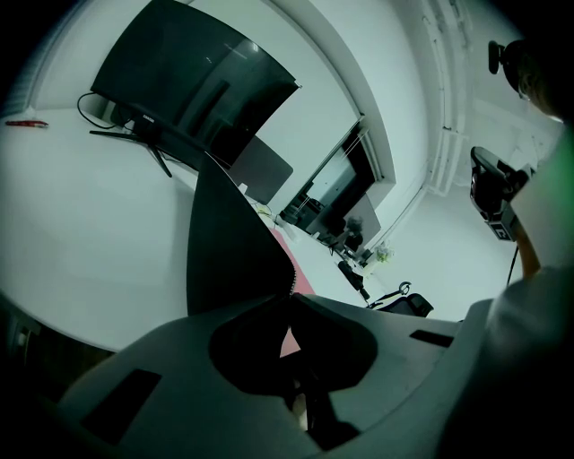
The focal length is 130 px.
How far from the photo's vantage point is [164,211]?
22.3cm

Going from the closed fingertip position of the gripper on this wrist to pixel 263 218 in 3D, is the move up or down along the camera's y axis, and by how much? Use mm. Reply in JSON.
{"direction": "up", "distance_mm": 107}

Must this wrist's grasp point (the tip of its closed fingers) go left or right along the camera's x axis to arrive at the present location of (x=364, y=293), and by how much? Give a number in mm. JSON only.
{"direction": "right", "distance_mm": 440}

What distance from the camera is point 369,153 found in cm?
115.4

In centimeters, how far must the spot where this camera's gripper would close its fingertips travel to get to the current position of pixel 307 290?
27.5

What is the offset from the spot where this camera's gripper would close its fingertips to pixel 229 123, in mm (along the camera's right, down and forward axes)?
(-184, -383, 226)

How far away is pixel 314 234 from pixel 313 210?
0.402 m

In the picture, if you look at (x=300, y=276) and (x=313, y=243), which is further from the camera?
(x=313, y=243)

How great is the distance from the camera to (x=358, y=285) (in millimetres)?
705

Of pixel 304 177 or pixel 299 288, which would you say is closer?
pixel 299 288

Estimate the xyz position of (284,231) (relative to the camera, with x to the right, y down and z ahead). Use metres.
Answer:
(-0.008, 0.009, 0.669)

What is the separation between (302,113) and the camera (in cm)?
68.8

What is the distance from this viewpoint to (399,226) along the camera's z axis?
7.076 ft

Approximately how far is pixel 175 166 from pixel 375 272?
311.3 cm

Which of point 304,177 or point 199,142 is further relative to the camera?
point 304,177

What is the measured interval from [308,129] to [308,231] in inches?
28.25

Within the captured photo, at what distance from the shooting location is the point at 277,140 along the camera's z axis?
0.747 metres

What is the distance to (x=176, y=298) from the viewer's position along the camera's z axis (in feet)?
0.453

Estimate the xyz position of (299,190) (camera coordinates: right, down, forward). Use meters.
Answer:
(0.100, -0.313, 1.047)

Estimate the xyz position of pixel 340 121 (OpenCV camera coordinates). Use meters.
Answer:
(0.396, -0.800, 0.801)

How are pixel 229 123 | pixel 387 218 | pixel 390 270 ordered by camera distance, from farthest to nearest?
pixel 390 270
pixel 387 218
pixel 229 123

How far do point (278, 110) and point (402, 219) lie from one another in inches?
106.22

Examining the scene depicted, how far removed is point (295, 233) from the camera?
0.647m

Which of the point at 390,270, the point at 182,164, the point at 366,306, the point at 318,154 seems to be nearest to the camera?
the point at 182,164

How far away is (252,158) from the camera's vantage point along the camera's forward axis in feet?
1.767

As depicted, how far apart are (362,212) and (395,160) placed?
2.689ft

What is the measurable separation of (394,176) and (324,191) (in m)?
0.870
